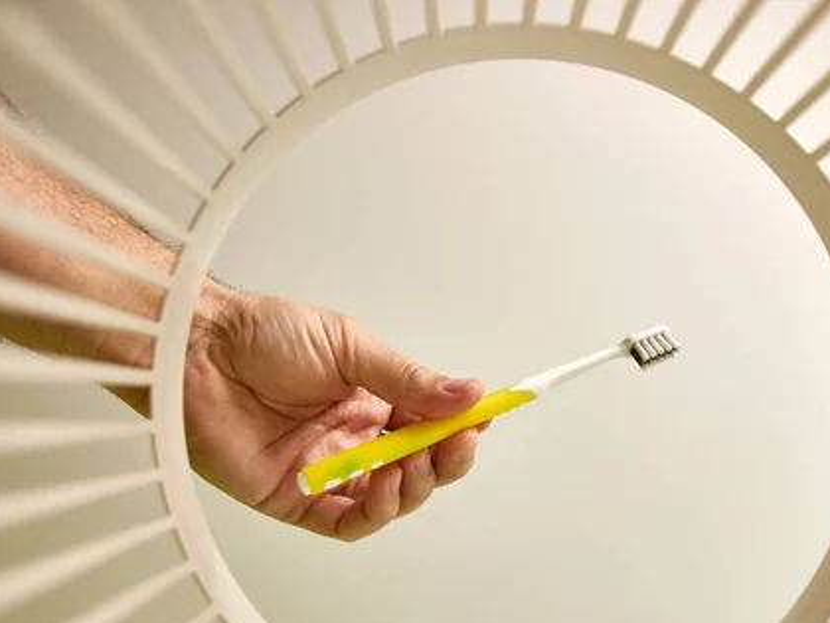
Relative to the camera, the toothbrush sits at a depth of 42.0 centimeters.
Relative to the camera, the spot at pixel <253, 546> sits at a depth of 49.5 centimeters.
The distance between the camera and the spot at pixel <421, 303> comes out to 49.3 centimeters.
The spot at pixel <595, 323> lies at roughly 50.0 centimeters from the camera.
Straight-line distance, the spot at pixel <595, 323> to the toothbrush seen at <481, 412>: 10.8 centimeters.
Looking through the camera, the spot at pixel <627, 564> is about 50.3 centimeters away.
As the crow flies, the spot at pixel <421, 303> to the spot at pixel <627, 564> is 17.7 centimeters.
